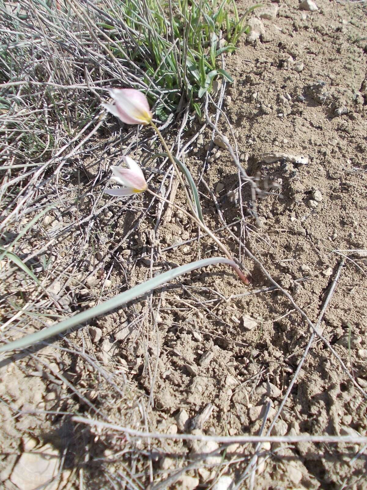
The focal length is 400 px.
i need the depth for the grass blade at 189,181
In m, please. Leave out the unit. 0.276
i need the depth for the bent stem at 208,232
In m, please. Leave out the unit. 0.272
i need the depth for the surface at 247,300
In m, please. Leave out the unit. 0.297
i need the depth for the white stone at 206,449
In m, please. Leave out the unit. 0.235
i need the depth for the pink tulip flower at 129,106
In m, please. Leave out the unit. 0.242
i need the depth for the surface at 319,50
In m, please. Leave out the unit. 0.385
